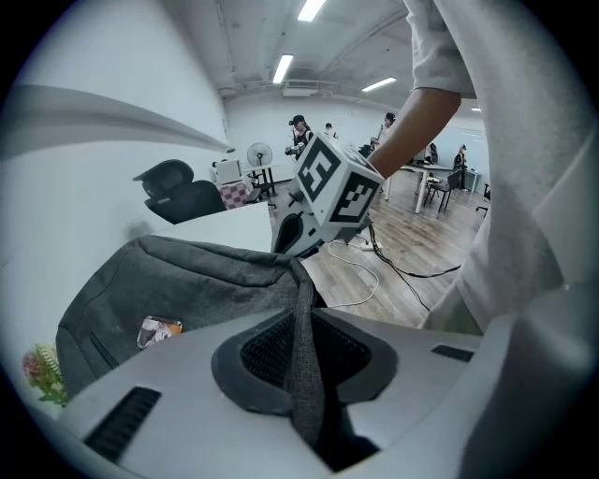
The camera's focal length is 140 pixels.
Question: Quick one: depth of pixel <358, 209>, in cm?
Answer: 14.2

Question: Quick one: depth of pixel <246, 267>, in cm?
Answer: 18.0

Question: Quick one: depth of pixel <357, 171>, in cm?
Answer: 10.9

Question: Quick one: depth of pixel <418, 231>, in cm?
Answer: 150.8

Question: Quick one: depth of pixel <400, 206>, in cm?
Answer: 218.6

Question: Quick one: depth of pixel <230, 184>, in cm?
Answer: 149.3

